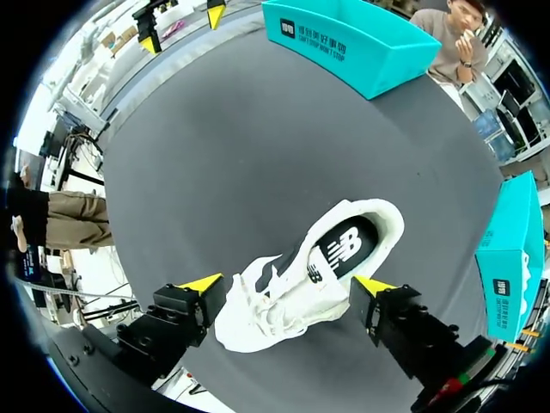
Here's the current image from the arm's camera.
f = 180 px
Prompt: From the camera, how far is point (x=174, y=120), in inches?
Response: 12.6 in

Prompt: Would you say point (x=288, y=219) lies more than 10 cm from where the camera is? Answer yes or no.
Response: yes

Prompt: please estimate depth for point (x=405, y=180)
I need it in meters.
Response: 0.261 m

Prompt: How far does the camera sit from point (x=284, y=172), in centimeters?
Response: 27.7 cm

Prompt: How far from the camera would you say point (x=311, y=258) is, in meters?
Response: 0.166 m

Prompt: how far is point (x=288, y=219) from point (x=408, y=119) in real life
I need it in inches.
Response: 12.7 in

